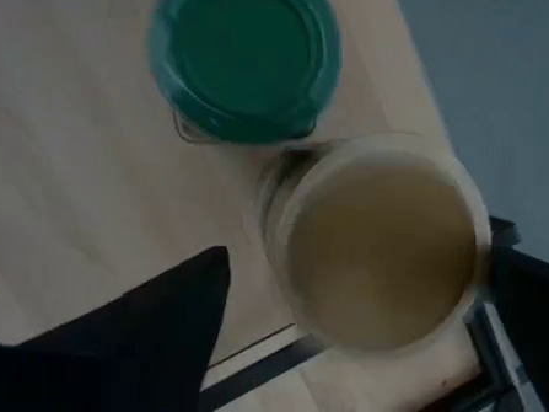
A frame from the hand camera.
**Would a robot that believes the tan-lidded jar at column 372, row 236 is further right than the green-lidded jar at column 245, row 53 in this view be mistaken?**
no

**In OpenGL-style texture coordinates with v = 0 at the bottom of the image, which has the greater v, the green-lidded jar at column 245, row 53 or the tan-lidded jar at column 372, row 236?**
the green-lidded jar

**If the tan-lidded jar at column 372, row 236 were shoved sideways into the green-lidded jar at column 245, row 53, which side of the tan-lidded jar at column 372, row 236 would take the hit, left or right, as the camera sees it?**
left

